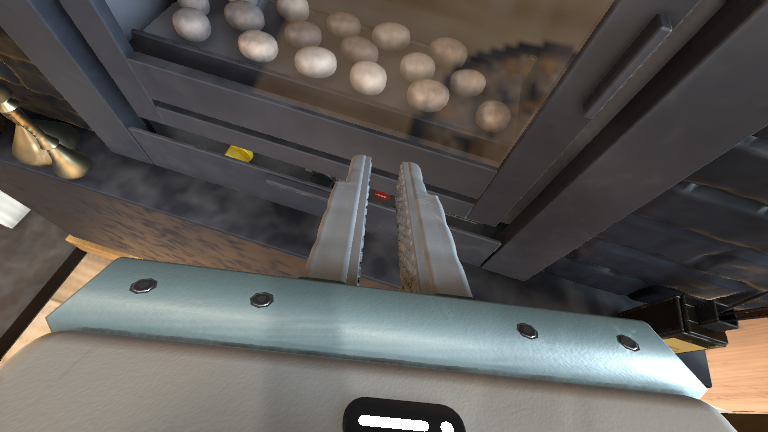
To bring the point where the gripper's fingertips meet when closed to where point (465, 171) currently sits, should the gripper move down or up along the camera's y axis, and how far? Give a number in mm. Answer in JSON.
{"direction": "up", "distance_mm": 23}

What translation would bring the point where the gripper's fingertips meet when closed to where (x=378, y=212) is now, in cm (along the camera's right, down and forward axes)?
(-0.7, 1.9, 24.9)

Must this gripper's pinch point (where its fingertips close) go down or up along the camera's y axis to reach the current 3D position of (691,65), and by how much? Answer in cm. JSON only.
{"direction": "up", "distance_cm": 6.9}

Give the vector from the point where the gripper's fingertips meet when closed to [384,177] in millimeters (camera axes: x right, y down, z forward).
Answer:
(1, -23, 200)

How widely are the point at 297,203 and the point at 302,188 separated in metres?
0.06

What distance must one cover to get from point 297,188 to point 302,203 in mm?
55

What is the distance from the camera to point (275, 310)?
0.07 meters

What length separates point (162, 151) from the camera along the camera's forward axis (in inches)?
18.90

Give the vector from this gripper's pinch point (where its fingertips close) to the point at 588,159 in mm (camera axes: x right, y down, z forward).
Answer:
(180, -26, 88)

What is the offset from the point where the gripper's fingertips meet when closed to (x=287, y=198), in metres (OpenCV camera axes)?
(-0.142, -0.002, 0.288)

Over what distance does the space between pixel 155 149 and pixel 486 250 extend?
489 millimetres

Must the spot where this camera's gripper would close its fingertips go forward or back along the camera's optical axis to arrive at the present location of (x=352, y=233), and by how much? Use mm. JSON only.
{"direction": "back", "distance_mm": 87}

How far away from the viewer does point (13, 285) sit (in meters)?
0.84

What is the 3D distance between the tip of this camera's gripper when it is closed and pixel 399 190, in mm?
23

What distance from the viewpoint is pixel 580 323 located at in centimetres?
8.0

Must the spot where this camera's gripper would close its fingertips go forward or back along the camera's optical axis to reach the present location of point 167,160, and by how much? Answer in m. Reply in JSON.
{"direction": "forward", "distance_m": 0.292}

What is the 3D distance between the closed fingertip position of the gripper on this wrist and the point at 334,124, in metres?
0.17

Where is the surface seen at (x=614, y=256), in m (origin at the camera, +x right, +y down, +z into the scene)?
(0.304, 0.053, 0.444)

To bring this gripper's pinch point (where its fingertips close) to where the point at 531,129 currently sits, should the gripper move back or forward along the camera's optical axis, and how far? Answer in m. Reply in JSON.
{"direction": "forward", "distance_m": 0.083}

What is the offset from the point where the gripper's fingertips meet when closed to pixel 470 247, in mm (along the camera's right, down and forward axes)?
(120, 68, 259)
